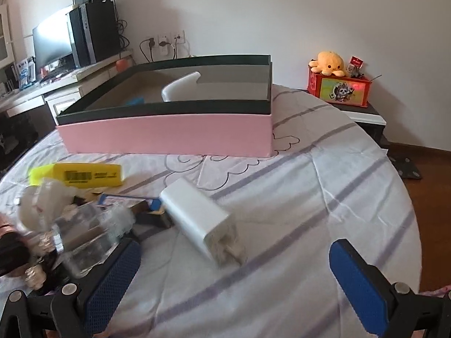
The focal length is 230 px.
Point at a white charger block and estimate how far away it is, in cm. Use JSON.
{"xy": [201, 219], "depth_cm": 12.1}
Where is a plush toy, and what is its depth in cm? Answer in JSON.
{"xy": [328, 62], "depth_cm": 96.0}
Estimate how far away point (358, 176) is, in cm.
18.7
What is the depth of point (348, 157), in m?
0.210
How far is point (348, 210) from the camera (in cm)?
15.9
